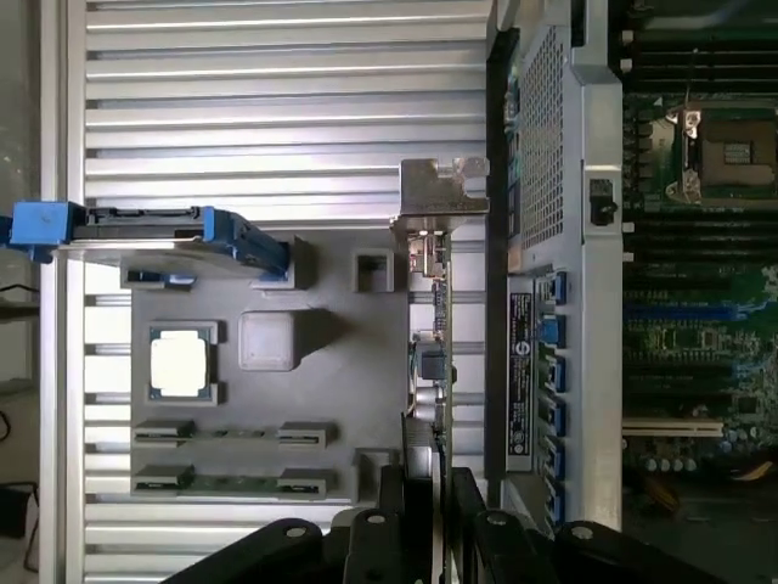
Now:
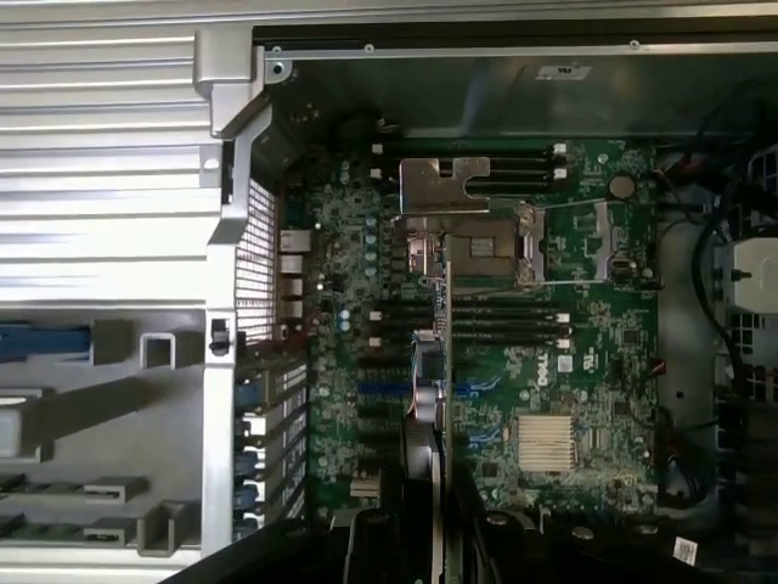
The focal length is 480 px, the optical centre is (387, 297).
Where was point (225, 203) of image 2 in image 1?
[577, 46]
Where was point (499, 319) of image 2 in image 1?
[757, 234]
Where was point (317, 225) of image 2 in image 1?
hidden
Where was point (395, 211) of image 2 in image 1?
[635, 112]
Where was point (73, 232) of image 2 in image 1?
[241, 143]
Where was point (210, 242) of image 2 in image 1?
[587, 83]
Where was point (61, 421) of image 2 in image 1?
[305, 338]
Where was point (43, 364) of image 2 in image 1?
[211, 294]
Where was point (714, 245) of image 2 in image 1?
out of view
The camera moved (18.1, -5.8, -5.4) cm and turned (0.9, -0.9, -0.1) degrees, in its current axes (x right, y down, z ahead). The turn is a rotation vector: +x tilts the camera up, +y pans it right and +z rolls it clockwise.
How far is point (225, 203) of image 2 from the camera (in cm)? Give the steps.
Same point in image 1: (577, 46)
Lens distortion: small
With the camera's turn undone = (577, 46) rotated by (-0.9, 0.9, 0.1) degrees = (585, 54)
Parallax in x = 585 − 225 = 360 px
Pixels from centre = 585 − 387 = 198 px
Depth = (focal length × move right − pixels from centre × move ahead) ÷ parallax = (480 × 18.1 − 198 × (-5.4)) ÷ 360 = (8688 − (-1069.2)) ÷ 360 = 9757.2 ÷ 360 = 27.1 cm
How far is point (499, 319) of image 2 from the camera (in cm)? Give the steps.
Same point in image 1: (757, 234)
Lens distortion: small
With the camera's turn undone = (757, 234) rotated by (-0.9, 0.9, 0.1) degrees = (769, 242)
Parallax in x = 769 − 499 = 270 px
Pixels from centre = 769 − 387 = 382 px
Depth = (focal length × move right − pixels from centre × move ahead) ÷ parallax = (480 × 18.1 − 382 × (-5.4)) ÷ 270 = (8688 − (-2062.8)) ÷ 270 = 10750.8 ÷ 270 = 39.8 cm
